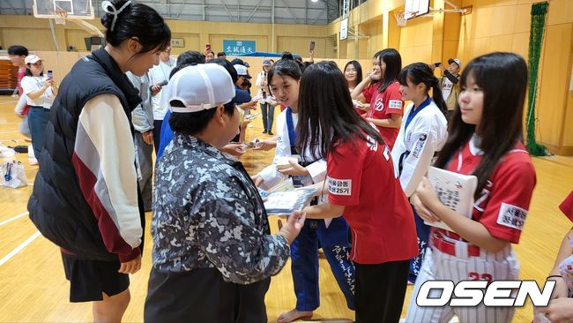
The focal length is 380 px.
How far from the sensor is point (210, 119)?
116 cm

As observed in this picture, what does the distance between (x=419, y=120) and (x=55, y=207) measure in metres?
2.33

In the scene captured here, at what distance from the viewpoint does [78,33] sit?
22.3 meters

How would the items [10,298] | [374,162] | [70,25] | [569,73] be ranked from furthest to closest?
[70,25], [569,73], [10,298], [374,162]

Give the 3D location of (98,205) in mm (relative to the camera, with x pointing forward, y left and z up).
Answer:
(1458, 714, -166)

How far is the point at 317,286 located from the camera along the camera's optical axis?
2545 mm

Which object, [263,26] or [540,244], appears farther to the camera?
[263,26]

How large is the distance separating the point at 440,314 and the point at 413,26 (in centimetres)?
1501

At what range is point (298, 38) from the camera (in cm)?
2391

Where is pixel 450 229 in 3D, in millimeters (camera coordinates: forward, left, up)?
(1410, -603, -251)

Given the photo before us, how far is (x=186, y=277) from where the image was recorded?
1149 millimetres

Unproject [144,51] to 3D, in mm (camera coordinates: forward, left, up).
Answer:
(1604, 594, 458)

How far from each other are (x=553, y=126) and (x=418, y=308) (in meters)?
8.14

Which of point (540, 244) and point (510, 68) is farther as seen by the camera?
point (540, 244)

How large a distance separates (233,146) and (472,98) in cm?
153

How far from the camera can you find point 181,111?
3.72ft

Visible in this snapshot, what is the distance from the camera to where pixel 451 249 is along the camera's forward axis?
1.47 meters

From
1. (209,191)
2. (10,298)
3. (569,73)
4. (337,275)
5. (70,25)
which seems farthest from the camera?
(70,25)

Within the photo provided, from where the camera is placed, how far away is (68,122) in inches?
57.7

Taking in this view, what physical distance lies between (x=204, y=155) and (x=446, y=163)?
102cm

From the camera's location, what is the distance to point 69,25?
2195 centimetres

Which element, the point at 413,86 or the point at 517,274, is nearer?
the point at 517,274

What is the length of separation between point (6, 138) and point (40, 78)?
14.1 feet
